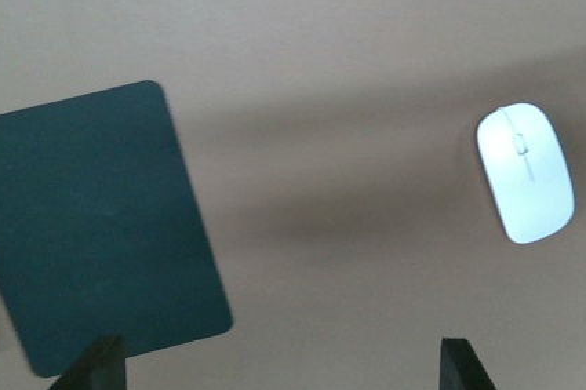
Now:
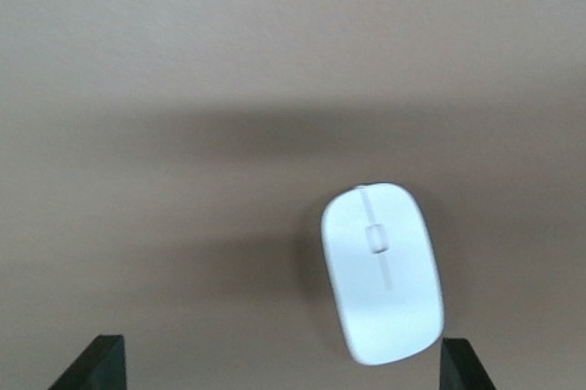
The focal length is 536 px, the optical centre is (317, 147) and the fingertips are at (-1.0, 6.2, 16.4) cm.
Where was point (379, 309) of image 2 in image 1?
[526, 198]
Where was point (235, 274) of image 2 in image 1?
[407, 191]
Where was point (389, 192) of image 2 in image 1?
[524, 109]
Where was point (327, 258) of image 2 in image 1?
[483, 163]
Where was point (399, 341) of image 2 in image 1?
[542, 222]
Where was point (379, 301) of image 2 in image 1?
[526, 191]
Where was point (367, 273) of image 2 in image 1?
[515, 171]
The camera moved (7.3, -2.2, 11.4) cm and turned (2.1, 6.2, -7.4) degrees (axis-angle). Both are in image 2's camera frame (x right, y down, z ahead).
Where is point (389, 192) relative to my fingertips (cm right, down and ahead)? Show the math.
Match in image 1: (524, 109)
Lens distortion: small
Corrected for the turn = (524, 109) rotated by (-2.1, -6.2, 7.4) degrees = (462, 152)
Shift in x = 462 - 389 = 73 px
Pixels from centre = 462 - 317 = 145 px
Depth = (focal length * move right - pixels from centre * move ahead) / shift = (536 * 7.3 - 145 * 11.4) / 73 = (3912.8 - 1653) / 73 = 2259.8 / 73 = 31.0 cm
Right of the camera = (x - centre x) * depth / focal length = (389 - 317) * 31.0 / 536 = 4.2 cm
Down from the camera = (y - centre y) * depth / focal length = (192 - 147) * 31.0 / 536 = 2.6 cm
Offset = (right, down, depth) - fingertips = (4.2, 2.6, 31.0) - (-1.0, 6.2, 16.4) = (5.2, -3.6, 14.6) cm
Between the fingers? no
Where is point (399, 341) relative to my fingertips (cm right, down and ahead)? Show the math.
Match in image 1: (542, 222)
Lens distortion: small
Corrected for the turn = (542, 222) rotated by (-2.1, -6.2, 7.4) degrees = (466, 263)
Shift in y = 263 - 341 = -78 px
Pixels from centre = 263 - 147 = 116 px
Depth = (focal length * move down - pixels from centre * move ahead) / shift = (536 * (-2.2) - 116 * 11.4) / (-78) = (-1179.2 - 1322.4) / (-78) = -2501.6 / (-78) = 32.1 cm
Right of the camera = (x - centre x) * depth / focal length = (399 - 317) * 32.1 / 536 = 4.9 cm
Down from the camera = (y - centre y) * depth / focal length = (341 - 147) * 32.1 / 536 = 11.6 cm
Offset = (right, down, depth) - fingertips = (4.9, 11.6, 32.1) - (-1.0, 6.2, 16.4) = (5.9, 5.4, 15.7) cm
Between the fingers? no
